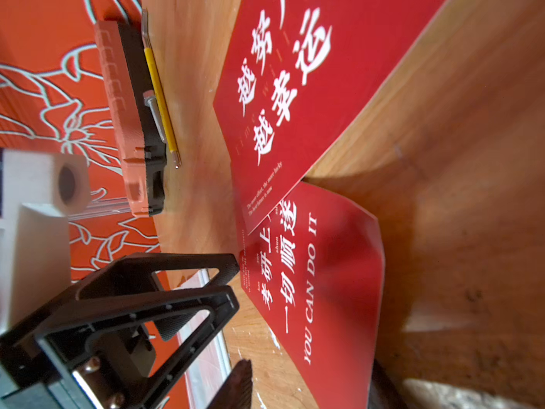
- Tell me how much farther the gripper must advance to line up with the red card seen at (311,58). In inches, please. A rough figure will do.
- 2 inches.
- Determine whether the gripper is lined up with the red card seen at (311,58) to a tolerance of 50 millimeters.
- No.
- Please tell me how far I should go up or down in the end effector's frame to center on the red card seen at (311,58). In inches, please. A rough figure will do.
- 4 inches up.
